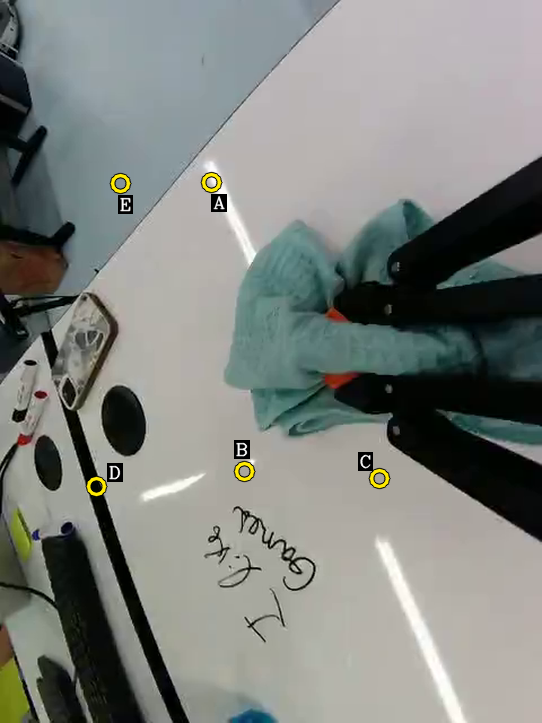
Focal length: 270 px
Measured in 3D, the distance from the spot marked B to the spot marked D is 279 mm.
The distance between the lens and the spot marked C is 199 mm.
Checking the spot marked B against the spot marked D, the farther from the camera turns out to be the spot marked D.
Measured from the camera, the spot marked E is 1554 mm away.
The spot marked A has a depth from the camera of 261 mm.
